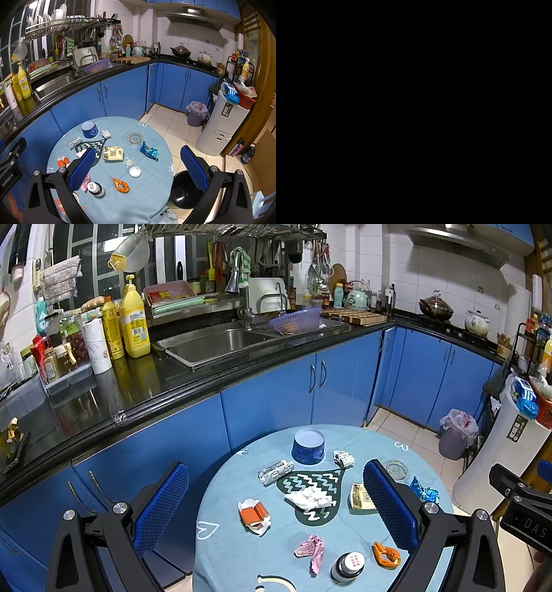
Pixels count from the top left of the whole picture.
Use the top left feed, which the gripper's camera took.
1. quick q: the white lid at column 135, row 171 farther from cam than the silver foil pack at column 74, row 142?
no
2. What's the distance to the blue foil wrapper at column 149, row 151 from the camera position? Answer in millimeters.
390
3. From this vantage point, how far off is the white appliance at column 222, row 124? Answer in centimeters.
76.2
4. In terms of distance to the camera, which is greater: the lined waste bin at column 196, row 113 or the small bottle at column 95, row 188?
lined waste bin
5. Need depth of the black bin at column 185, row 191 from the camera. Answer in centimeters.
55.0
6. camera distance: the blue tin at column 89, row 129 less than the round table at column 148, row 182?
no
